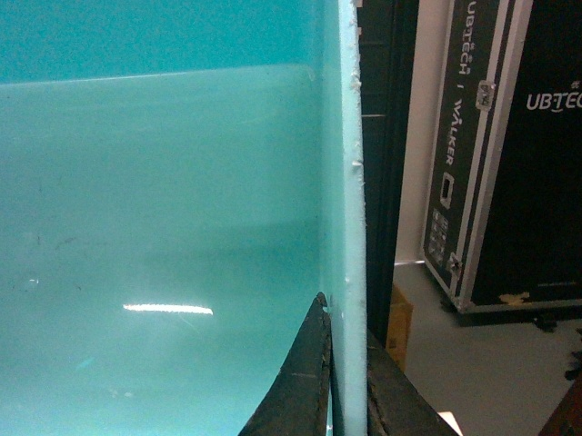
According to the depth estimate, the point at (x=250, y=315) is 17 centimeters from the camera.
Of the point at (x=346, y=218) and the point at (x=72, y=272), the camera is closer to the point at (x=346, y=218).
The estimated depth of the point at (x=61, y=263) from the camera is 18 centimeters.
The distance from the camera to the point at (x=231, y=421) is 17 centimeters.
